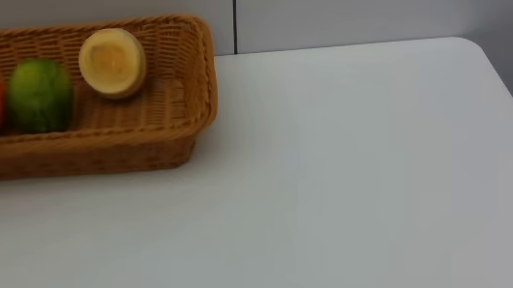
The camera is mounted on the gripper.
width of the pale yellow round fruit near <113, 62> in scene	6.4 centimetres
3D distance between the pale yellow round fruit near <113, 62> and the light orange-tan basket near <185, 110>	8.4 centimetres
